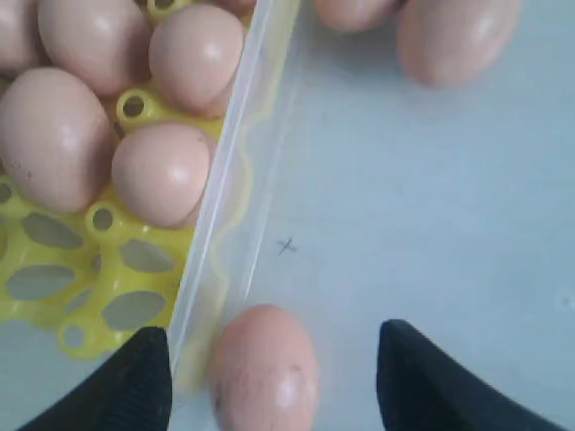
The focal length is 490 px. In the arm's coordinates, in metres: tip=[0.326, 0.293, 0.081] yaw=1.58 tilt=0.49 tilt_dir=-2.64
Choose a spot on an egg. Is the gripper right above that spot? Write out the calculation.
Egg: at (266, 383)
Spot straight below the gripper: (321, 314)
Gap right in the picture ≈ -0.014 m
Gap up in the picture ≈ -0.020 m
Picture right, in the arm's axes = (cos(yaw), sin(yaw)) = (cos(1.58), sin(1.58)) = (-0.009, 1.000)
Picture up, in the arm's axes = (-sin(yaw), cos(yaw)) = (-1.000, -0.009)
Move = gap right · picture right + gap up · picture up = -0.014 · (-0.009, 1.000) + (-0.020) · (-1.000, -0.009) = (0.020, -0.014) m
New position = tip + move = (0.326, 0.293) + (0.020, -0.014) = (0.346, 0.279) m
Distance to move = √(0.020² + (-0.014)²) = 0.024 m
Lined up (within 0.02 m)? 0.024 ≥ 0.02, so no
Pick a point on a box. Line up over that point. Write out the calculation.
Box: at (239, 151)
Spot straight below the gripper: (321, 314)
Gap right in the picture ≈ -0.028 m
Gap up in the picture ≈ 0.066 m
Picture right, in the arm's axes = (cos(yaw), sin(yaw)) = (cos(1.58), sin(1.58)) = (-0.009, 1.000)
Picture up, in the arm's axes = (-sin(yaw), cos(yaw)) = (-1.000, -0.009)
Move = gap right · picture right + gap up · picture up = -0.028 · (-0.009, 1.000) + 0.066 · (-1.000, -0.009) = (-0.066, -0.029) m
New position = tip + move = (0.326, 0.293) + (-0.066, -0.029) = (0.260, 0.264) m
Distance to move = √((-0.066)² + (-0.029)²) = 0.072 m
Lined up already (within 0.02 m)? 0.072 ≥ 0.02, so no
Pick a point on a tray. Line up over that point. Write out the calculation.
Tray: at (6, 292)
Spot straight below the gripper: (321, 314)
Gap right in the picture ≈ -0.129 m
Gap up in the picture ≈ 0.008 m
Picture right, in the arm's axes = (cos(yaw), sin(yaw)) = (cos(1.58), sin(1.58)) = (-0.009, 1.000)
Picture up, in the arm's axes = (-sin(yaw), cos(yaw)) = (-1.000, -0.009)
Move = gap right · picture right + gap up · picture up = -0.129 · (-0.009, 1.000) + 0.008 · (-1.000, -0.009) = (-0.007, -0.129) m
New position = tip + move = (0.326, 0.293) + (-0.007, -0.129) = (0.319, 0.164) m
Distance to move = √((-0.007)² + (-0.129)²) = 0.129 m
Lined up already (within 0.02 m)? 0.129 ≥ 0.02, so no
